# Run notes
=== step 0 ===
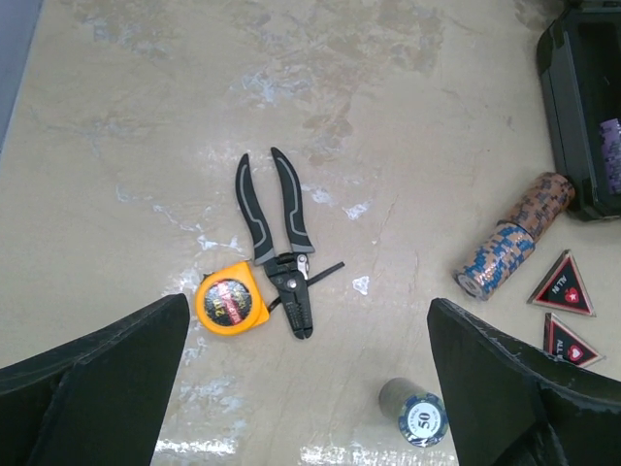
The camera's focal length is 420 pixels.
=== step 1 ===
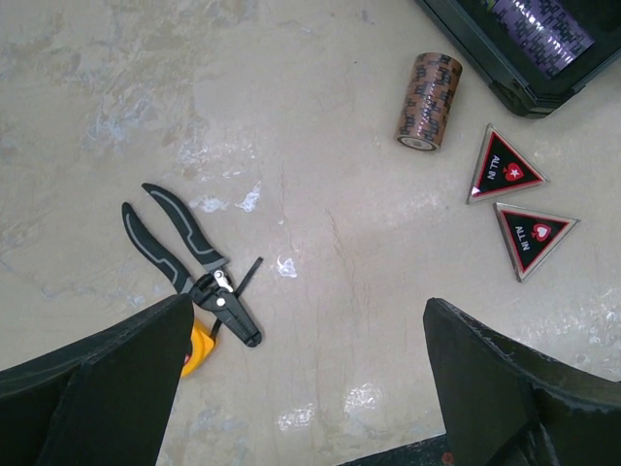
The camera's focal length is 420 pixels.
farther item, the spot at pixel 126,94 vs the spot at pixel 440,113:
the spot at pixel 126,94
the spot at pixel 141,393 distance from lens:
10.8 centimeters
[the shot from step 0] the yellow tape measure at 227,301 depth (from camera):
36.0 centimeters
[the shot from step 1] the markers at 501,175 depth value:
34.6 centimeters
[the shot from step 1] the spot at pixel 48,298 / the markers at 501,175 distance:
43.2 centimeters
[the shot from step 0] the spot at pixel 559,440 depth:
6.5 centimeters
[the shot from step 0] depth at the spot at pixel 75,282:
37.4 centimeters
